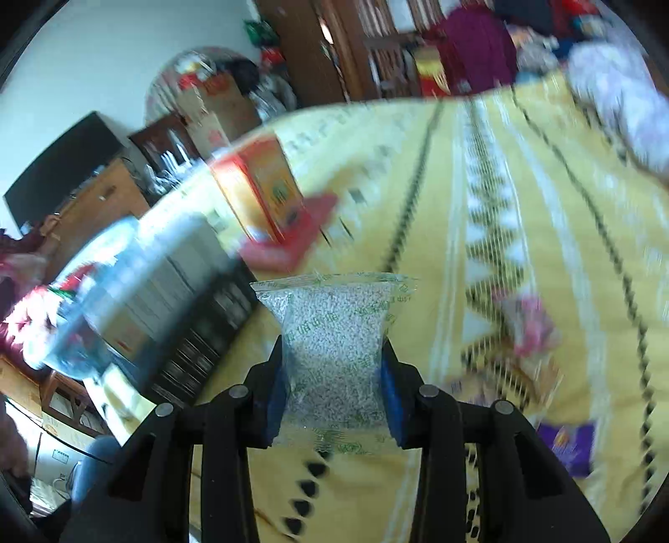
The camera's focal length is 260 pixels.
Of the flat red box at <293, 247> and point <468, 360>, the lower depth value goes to point <468, 360>.
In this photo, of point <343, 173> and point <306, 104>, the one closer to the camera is point <343, 173>.
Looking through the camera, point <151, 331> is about 7.7 inches away.
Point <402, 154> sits 19.3 inches from the camera.
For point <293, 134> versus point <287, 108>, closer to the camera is point <293, 134>.
